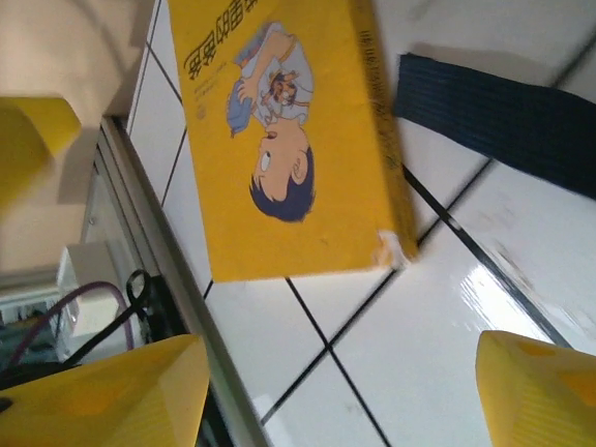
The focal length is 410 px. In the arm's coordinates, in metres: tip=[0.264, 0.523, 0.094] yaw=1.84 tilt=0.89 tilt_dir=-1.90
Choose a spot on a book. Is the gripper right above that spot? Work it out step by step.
Book: pixel (280, 106)
Where the gripper would land: (492, 294)
Error right in the image: about -0.098 m
Error up in the image: about 0.082 m
Image right, in the arm's axes = (cos(yaw), sin(yaw)) = (cos(1.84), sin(1.84)) = (-0.266, 0.964)
Image up, in the arm's axes = (-sin(yaw), cos(yaw)) = (-0.964, -0.266)
Move = error right * image right + error up * image up = -0.098 * (-0.266, 0.964) + 0.082 * (-0.964, -0.266) = (-0.053, -0.116) m
Goal = tip + move = (0.264, 0.523) + (-0.053, -0.116) = (0.211, 0.407) m
Distance to move = sqrt((-0.053)^2 + (-0.116)^2) = 0.128 m
Lined up (within 0.02 m)? 0.128 >= 0.02, so no
